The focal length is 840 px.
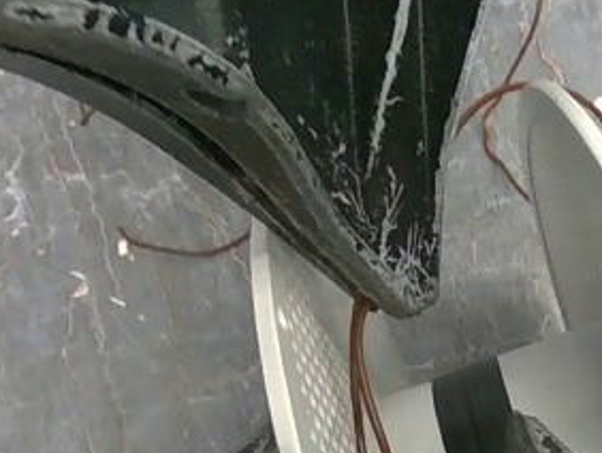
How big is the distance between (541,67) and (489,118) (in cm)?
2.9

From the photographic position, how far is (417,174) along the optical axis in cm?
16.2

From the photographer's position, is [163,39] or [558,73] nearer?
[163,39]

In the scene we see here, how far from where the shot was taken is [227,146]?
13.2 centimetres

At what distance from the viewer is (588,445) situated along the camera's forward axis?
0.551 ft

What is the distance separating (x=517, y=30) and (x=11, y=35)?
0.29 meters

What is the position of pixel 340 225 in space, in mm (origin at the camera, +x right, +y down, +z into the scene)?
(7, 0, 147)

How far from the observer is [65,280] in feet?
1.21

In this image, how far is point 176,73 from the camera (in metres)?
0.11

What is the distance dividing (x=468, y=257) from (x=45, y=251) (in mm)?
181

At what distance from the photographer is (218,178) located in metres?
0.15

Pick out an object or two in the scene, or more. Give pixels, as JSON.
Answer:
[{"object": "cable", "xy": [372, 419]}]

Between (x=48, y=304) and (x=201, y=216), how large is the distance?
7.6 centimetres

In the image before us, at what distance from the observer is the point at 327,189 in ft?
0.46

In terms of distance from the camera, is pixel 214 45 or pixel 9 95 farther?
pixel 9 95

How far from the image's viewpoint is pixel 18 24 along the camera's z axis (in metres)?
0.09

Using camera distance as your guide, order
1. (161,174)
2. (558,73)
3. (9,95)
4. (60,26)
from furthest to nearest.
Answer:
1. (9,95)
2. (161,174)
3. (558,73)
4. (60,26)

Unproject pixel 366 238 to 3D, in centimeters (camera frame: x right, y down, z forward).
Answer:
(1.2, 0.2, 15.4)
